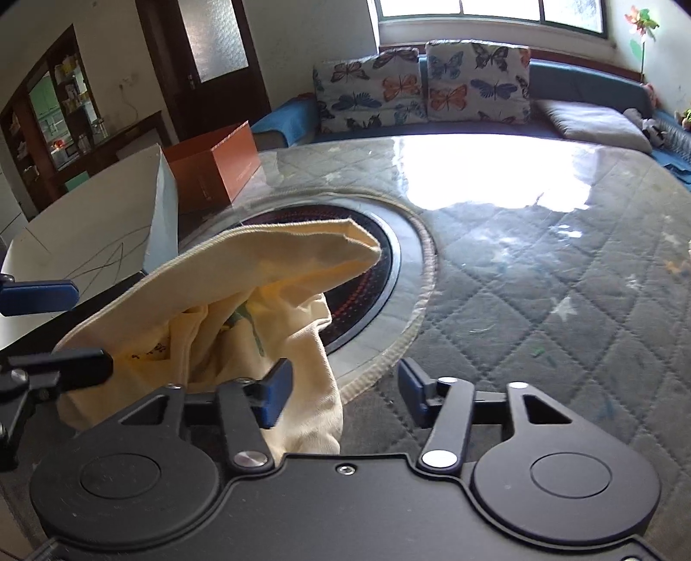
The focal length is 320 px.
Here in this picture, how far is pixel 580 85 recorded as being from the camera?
4.167 feet

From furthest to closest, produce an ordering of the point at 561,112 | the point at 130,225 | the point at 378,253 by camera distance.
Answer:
the point at 561,112, the point at 130,225, the point at 378,253

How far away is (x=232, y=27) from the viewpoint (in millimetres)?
1749

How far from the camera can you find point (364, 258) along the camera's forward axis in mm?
159

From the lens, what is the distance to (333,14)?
56.86 inches

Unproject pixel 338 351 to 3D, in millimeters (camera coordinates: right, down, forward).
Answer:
(-4, 44, 215)

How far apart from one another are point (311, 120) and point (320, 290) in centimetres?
168.1

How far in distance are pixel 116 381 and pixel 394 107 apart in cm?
180.3

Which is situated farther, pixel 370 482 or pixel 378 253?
pixel 378 253

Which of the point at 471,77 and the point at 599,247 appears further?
the point at 471,77

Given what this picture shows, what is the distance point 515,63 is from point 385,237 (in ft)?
5.83

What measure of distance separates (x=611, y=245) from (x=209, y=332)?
13.52 inches

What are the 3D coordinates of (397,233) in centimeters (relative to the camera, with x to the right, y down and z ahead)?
(5.0, -4.9, 30.0)

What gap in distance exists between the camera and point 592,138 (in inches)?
42.00

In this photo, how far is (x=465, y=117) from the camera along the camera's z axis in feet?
4.94

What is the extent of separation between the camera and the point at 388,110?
5.149 ft

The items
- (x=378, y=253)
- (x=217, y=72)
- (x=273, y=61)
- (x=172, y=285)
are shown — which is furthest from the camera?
(x=217, y=72)

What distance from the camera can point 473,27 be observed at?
170.2 cm

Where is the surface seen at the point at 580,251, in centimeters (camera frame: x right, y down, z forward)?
(21.2, -3.1, 23.2)

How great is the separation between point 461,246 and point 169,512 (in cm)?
27.5

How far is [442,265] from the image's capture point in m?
0.26

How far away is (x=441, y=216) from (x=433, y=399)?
0.822ft

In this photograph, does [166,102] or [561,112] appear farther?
[166,102]
